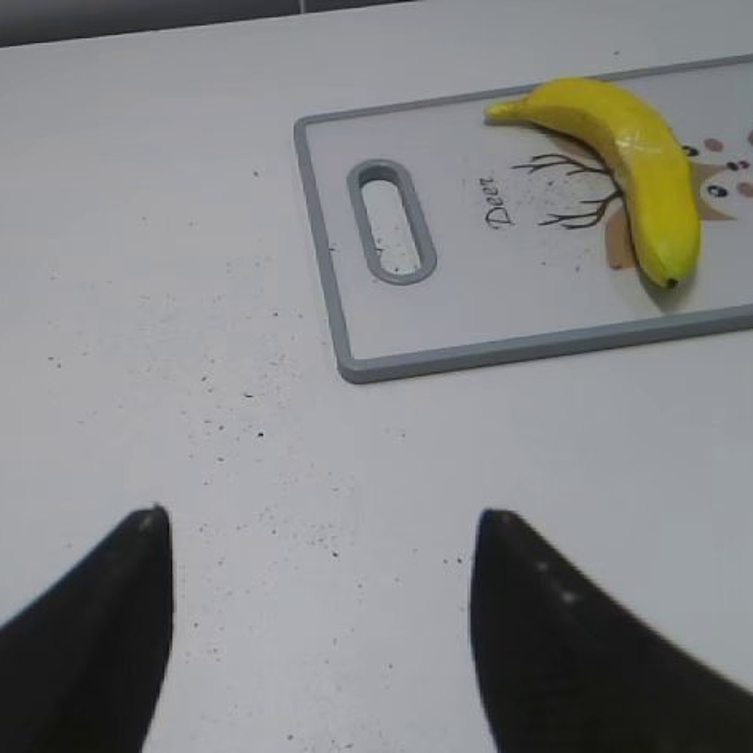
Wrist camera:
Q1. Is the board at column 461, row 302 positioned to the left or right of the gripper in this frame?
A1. Right

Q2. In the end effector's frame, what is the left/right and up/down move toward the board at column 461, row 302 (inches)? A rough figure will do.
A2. Right: 3 in and down: 2 in

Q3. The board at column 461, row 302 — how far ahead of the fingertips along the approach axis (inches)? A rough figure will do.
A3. 12 in

